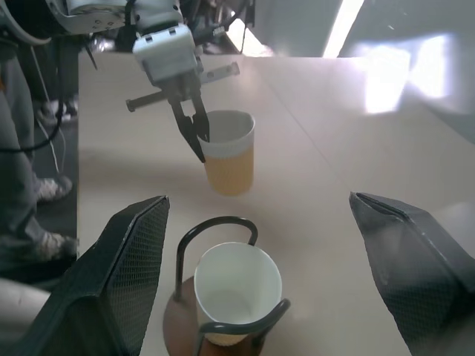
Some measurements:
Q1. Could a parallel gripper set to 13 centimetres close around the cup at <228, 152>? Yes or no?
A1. yes

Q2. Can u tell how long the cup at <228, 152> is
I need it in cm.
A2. 9.6 centimetres

